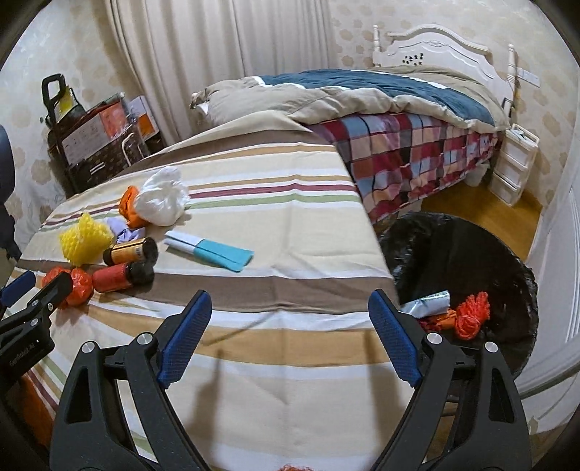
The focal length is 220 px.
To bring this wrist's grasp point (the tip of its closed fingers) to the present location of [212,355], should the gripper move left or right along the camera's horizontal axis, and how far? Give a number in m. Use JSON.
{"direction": "left", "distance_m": 0.051}

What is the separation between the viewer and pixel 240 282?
0.16 m

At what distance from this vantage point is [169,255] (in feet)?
0.63

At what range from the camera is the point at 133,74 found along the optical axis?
1.15 metres

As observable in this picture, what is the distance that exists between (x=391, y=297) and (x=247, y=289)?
102 mm

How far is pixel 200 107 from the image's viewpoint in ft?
2.90

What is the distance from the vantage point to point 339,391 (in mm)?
100

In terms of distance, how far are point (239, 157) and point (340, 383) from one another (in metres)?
0.32

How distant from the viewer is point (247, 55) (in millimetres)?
1476

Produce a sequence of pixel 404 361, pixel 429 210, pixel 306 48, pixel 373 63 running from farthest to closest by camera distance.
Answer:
pixel 373 63, pixel 306 48, pixel 429 210, pixel 404 361

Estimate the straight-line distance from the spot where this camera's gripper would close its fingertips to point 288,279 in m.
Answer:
0.03

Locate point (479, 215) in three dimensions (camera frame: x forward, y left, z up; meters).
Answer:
(1.043, -1.198, 0.118)

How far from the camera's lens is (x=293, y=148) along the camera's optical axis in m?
0.33

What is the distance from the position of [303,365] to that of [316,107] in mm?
484

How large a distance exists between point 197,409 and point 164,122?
206.4 centimetres

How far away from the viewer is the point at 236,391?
105 millimetres

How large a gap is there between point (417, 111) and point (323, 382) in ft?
2.43

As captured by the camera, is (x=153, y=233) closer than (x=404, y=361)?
No

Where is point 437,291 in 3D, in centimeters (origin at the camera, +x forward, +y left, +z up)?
(30.3, -24.2, -9.5)

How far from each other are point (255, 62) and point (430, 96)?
5.498ft

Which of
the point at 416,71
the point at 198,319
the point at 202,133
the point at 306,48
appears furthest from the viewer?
the point at 306,48

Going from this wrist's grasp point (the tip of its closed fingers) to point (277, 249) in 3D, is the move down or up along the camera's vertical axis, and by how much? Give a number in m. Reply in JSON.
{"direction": "up", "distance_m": 0.024}

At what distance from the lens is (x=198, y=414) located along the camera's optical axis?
9.3 centimetres

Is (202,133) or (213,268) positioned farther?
(202,133)

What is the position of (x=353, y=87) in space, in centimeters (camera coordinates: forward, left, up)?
(46.5, -16.1, 37.2)

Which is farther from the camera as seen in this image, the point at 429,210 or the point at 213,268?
the point at 429,210

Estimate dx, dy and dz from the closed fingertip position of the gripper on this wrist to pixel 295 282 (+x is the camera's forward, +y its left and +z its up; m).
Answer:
(0.027, -0.002, 0.002)
